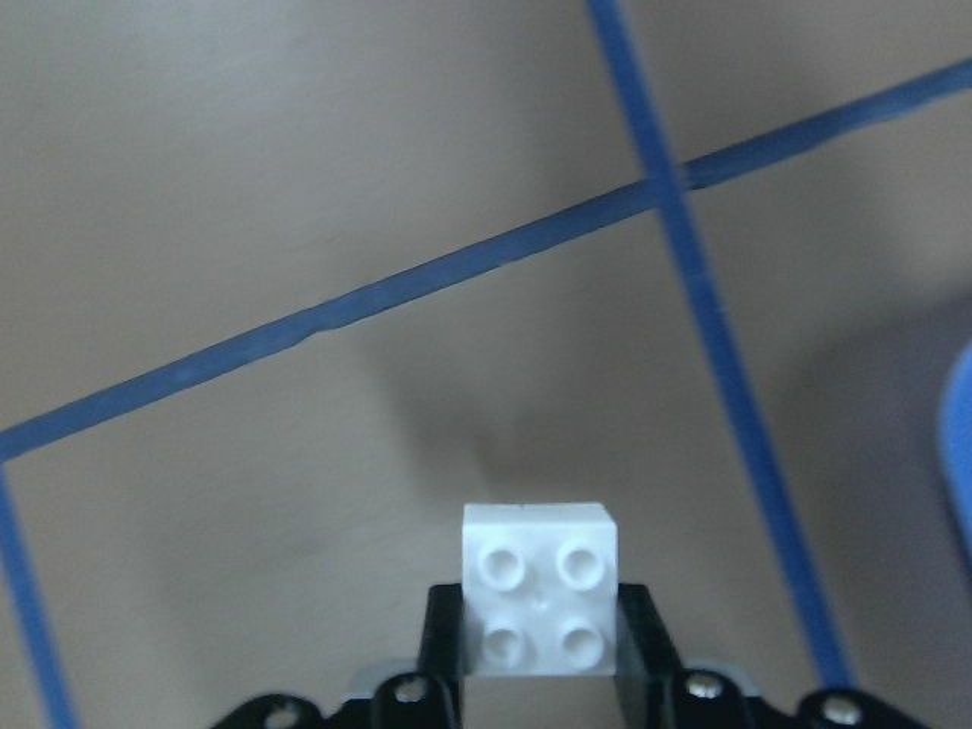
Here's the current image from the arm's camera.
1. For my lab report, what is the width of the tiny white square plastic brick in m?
0.032
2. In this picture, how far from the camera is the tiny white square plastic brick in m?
0.150
